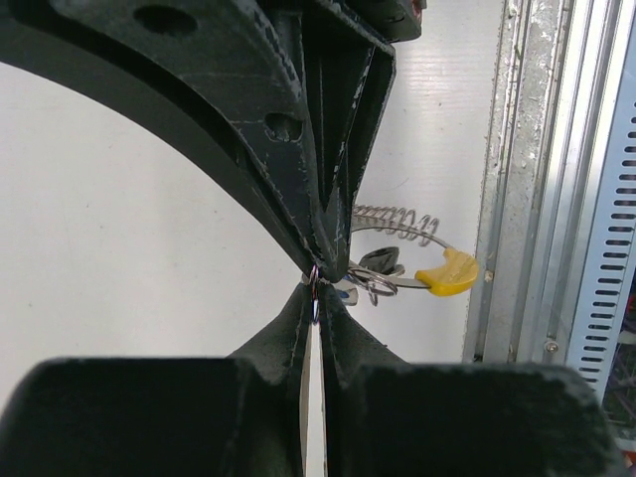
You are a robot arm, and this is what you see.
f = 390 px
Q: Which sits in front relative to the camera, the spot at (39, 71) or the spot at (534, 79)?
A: the spot at (39, 71)
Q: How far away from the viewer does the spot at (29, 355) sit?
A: ~52 centimetres
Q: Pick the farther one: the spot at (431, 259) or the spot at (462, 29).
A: the spot at (431, 259)
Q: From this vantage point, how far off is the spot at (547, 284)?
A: ~34 centimetres
